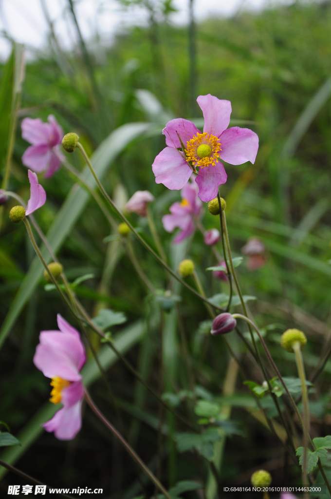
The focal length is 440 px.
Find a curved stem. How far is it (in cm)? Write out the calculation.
Pixel: (137, 233)
Edge pixels: (77, 145), (220, 310)
Size in pixels = √((220 − 77)² + (310 − 145)²) = 218 px
Actual size ≈ 9.9 cm
Depth = focal length × actual size ÷ size in pixels = 440 × 9.9 ÷ 218 = 20.0 cm
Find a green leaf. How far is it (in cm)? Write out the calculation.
Pixel: (108, 318)
Edge pixels: (92, 319), (125, 316)
Size in pixels = √((125 − 92)² + (319 − 316)²) = 33 px
Actual size ≈ 1.8 cm
Depth = focal length × actual size ÷ size in pixels = 440 × 1.8 ÷ 33 = 24.0 cm
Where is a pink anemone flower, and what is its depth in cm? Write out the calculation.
Pixel: (63, 376)
Edge pixels: (58, 314), (68, 439)
Size in pixels = √((68 − 58)² + (439 − 314)²) = 125 px
Actual size ≈ 5.7 cm
Depth = focal length × actual size ÷ size in pixels = 440 × 5.7 ÷ 125 = 20.1 cm
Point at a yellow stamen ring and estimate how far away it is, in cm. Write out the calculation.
Pixel: (203, 149)
Edge pixels: (186, 160), (219, 141)
Size in pixels = √((219 − 186)² + (160 − 141)²) = 38 px
Actual size ≈ 1.7 cm
Depth = focal length × actual size ÷ size in pixels = 440 × 1.7 ÷ 38 = 19.7 cm
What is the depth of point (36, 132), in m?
0.29
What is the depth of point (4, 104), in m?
0.32
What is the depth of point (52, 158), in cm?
29.6
